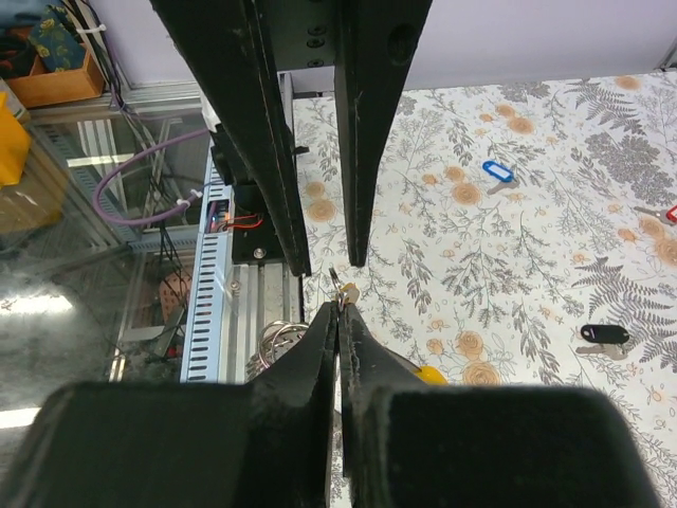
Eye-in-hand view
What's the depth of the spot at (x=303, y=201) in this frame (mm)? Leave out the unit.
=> 572
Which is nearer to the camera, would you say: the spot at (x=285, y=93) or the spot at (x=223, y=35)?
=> spot at (x=223, y=35)
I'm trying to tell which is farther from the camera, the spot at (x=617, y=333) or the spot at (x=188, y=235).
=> spot at (x=188, y=235)
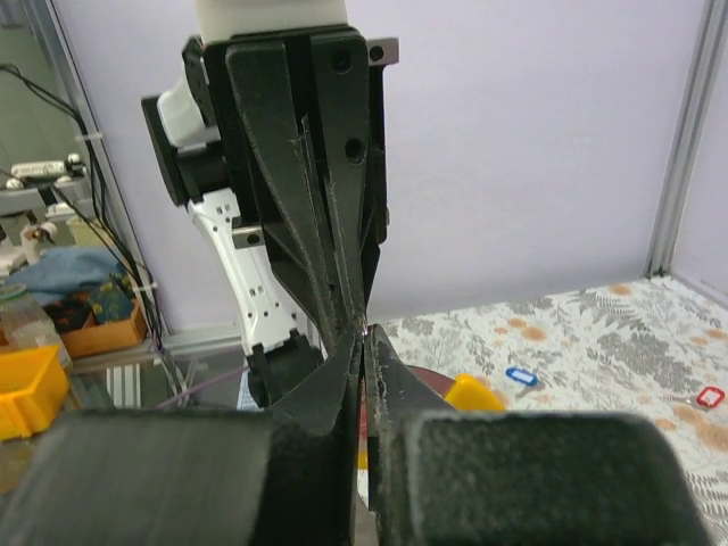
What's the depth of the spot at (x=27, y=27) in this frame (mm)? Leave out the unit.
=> 599
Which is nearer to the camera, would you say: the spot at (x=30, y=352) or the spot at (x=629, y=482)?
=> spot at (x=629, y=482)
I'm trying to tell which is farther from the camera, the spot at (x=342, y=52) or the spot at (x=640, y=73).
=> spot at (x=640, y=73)
